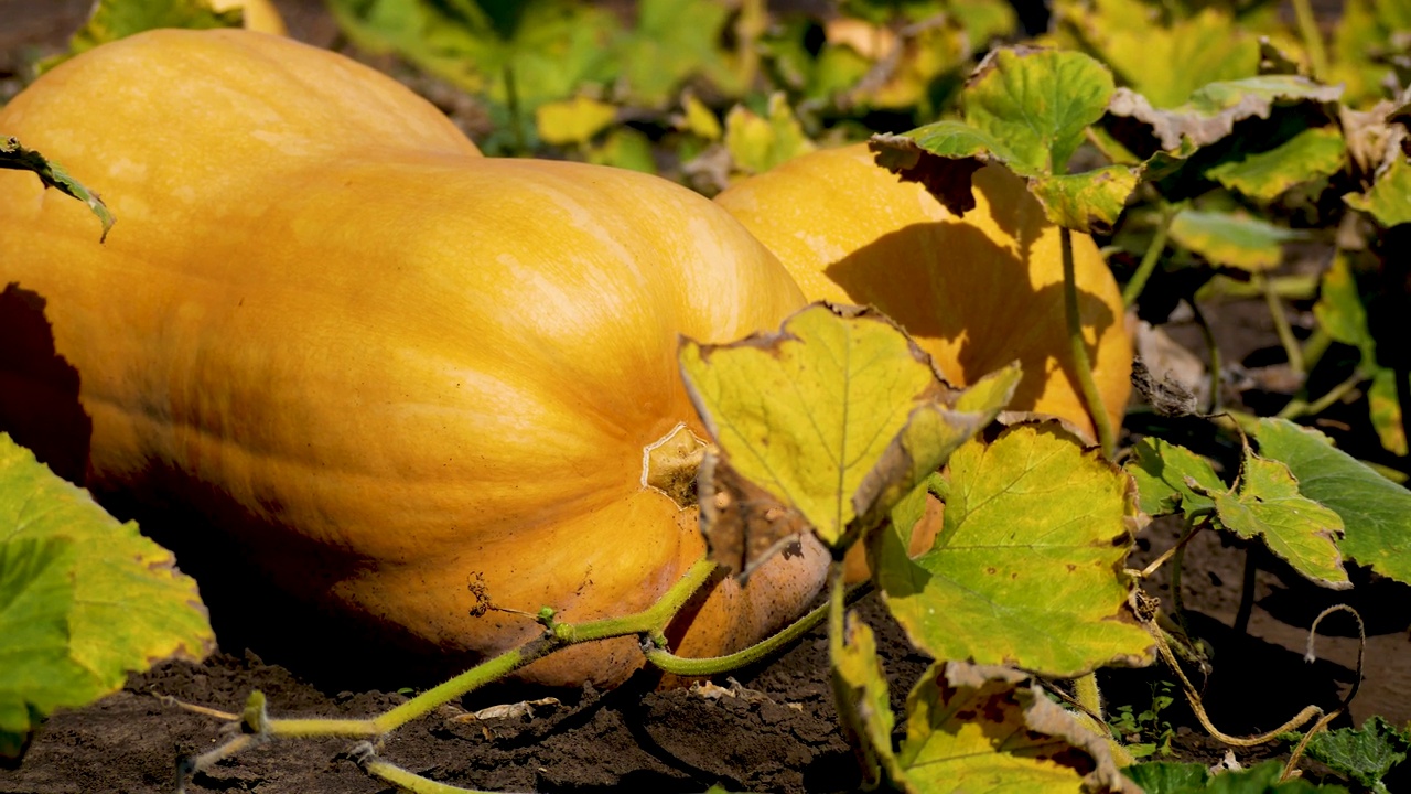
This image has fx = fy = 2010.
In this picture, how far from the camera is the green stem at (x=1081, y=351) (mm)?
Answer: 1021 mm
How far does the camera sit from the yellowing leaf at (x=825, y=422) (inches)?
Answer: 30.4 in
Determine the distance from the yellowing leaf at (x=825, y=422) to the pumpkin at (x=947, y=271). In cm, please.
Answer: 30.5 cm
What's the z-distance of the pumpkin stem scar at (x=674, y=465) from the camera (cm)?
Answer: 91.4 cm
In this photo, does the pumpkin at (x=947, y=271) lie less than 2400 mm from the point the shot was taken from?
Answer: Yes
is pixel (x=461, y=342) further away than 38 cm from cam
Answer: Yes
